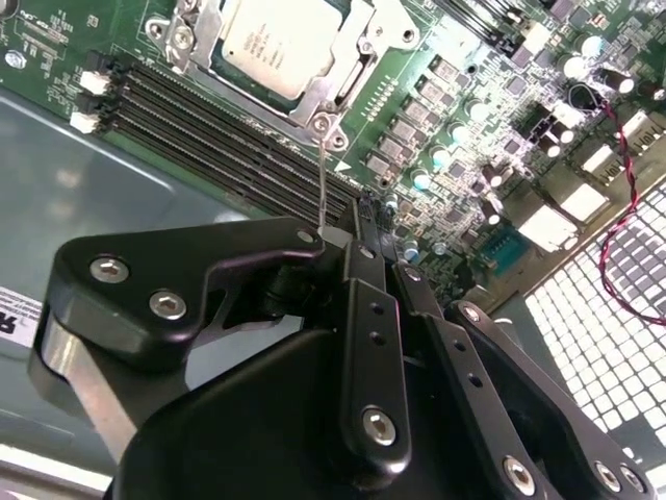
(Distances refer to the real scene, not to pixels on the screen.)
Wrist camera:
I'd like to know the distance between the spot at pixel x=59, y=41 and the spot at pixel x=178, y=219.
Roughly 94 mm.
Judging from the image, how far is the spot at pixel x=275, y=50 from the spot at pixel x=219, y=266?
Roughly 122 mm.
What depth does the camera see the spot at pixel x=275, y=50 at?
Roughly 174 mm.
